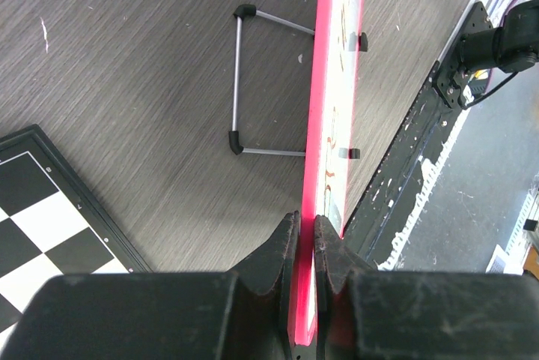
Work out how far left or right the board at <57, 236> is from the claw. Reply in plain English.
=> Measured sideways from the fingers, the position of the board at <57, 236> is 19.9 cm to the left.
